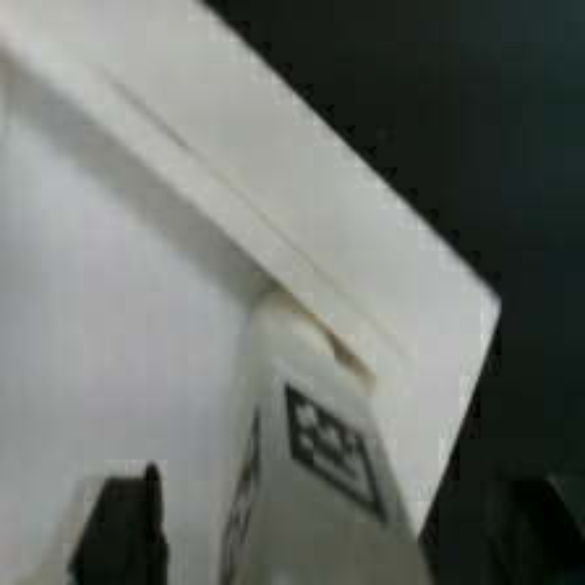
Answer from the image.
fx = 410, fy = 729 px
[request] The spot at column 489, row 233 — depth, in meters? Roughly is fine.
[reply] Approximately 0.15 m.
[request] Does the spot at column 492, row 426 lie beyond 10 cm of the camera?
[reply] Yes.
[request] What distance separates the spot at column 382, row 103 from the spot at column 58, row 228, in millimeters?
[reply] Approximately 107 mm.
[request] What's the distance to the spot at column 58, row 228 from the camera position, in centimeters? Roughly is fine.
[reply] Approximately 13 cm.
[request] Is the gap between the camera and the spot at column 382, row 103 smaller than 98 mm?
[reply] No.
